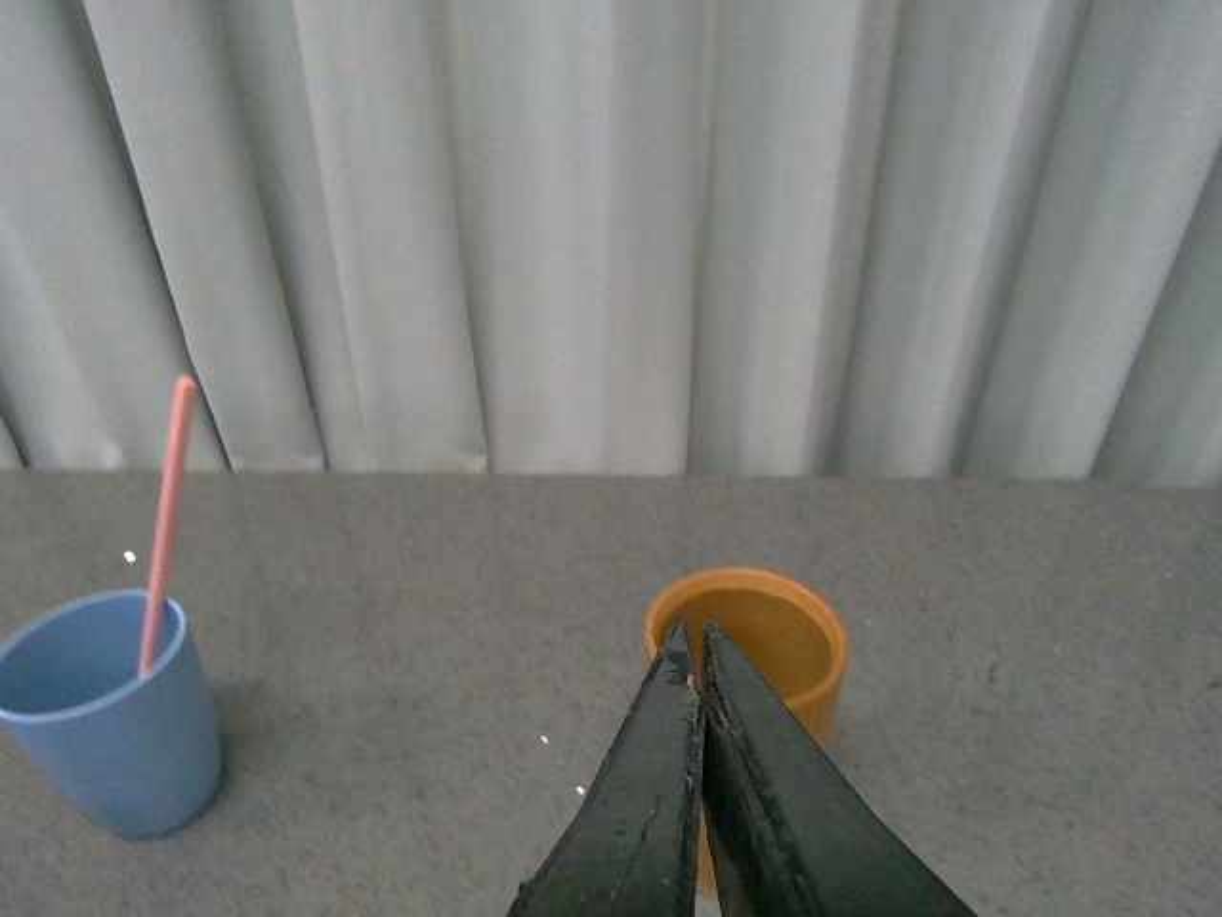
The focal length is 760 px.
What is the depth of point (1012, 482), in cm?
64.3
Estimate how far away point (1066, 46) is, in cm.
51.0
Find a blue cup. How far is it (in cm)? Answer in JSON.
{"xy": [128, 746], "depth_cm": 33.2}
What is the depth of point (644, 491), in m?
0.631
